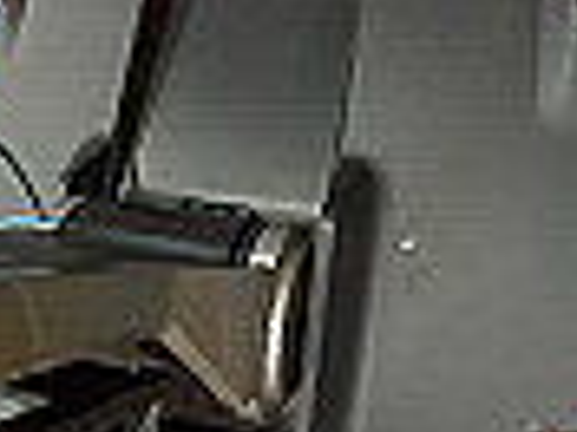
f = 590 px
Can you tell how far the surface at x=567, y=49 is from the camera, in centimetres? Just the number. 39.7
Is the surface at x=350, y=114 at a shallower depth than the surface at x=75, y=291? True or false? false
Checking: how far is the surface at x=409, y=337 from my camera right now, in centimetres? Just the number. 38.5
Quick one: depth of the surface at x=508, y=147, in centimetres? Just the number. 39.8
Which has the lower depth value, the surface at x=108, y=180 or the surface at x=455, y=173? surface at x=455, y=173
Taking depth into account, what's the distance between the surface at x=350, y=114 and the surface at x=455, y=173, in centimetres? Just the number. 8.2
